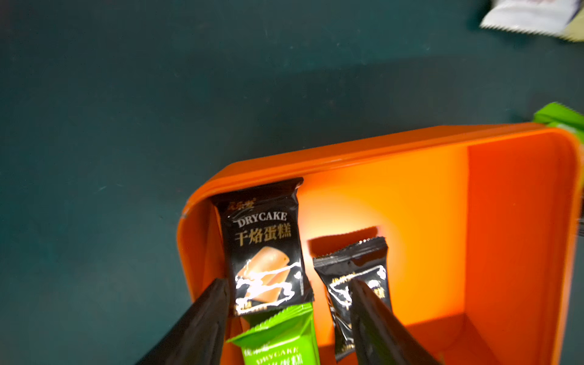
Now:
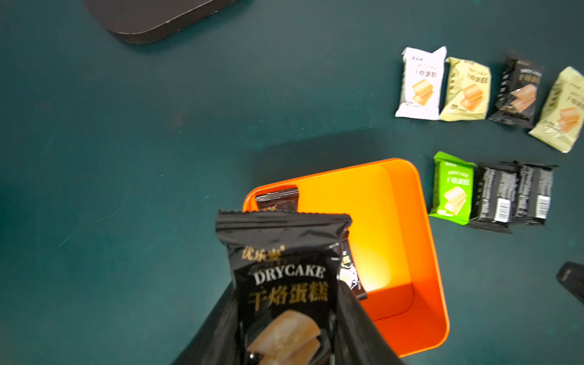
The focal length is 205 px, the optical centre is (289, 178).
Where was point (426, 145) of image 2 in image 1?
[523, 90]
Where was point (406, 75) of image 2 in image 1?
out of view
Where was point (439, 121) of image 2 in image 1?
[556, 41]
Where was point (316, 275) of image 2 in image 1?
moved
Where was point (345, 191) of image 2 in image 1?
[369, 178]
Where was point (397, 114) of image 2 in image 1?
[485, 22]
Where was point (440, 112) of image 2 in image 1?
[571, 18]
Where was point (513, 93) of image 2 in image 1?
out of view
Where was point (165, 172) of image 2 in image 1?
out of view
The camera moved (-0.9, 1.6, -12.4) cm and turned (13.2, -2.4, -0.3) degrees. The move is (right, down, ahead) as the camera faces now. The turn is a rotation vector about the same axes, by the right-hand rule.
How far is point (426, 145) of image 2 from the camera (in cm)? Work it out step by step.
Match in image 1: (523, 90)
Lens distortion: small
Corrected for the turn = (523, 90) rotated by (-13.2, 2.4, 0.3) degrees = (527, 140)
Disparity in x = 527 − 426 = 101 px
Pixels from centre = 527 − 289 = 238 px
Depth = (focal length × move right − pixels from centre × move ahead) ÷ disparity = (205 × (-0.9) − 238 × (-12.4)) ÷ 101 = (-184.5 − (-2951.2)) ÷ 101 = 2766.7 ÷ 101 = 27.4 cm
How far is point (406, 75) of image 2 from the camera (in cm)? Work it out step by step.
Match in image 1: out of view, so can't triangulate
Depth by eye ≈ 25.9 cm
